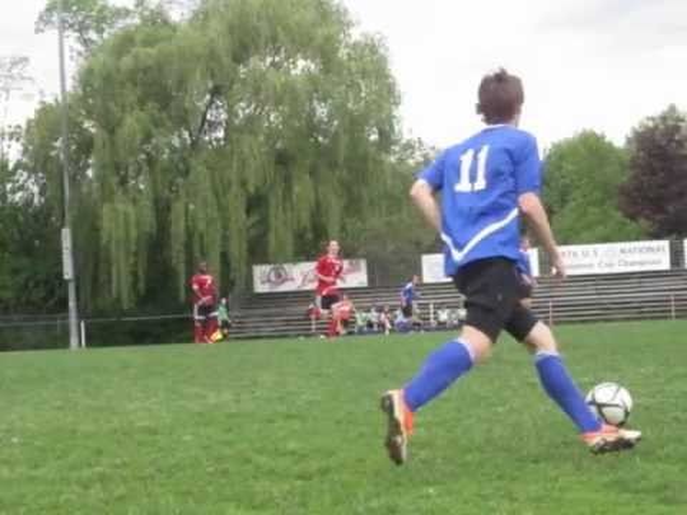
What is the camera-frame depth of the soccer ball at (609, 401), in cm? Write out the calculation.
Edges: (585, 401), (633, 401)
Actual span across the view ≈ 27.5 cm
Span in pixels = 633 - 585 = 48 px
Focal length ≈ 1080 px
Depth = focal length · actual span / span in pixels = 1080 · 27.5 / 48 = 618.8 cm
